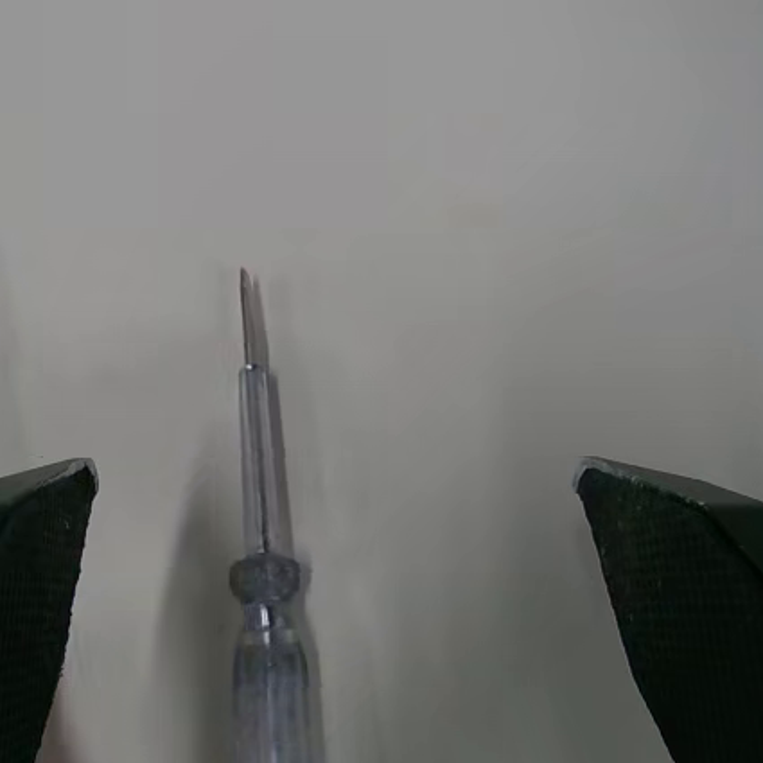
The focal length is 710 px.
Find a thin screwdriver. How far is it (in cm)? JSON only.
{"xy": [270, 670], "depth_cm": 12.5}
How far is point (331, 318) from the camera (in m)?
0.15
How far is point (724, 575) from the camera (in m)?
0.07
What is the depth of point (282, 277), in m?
0.15
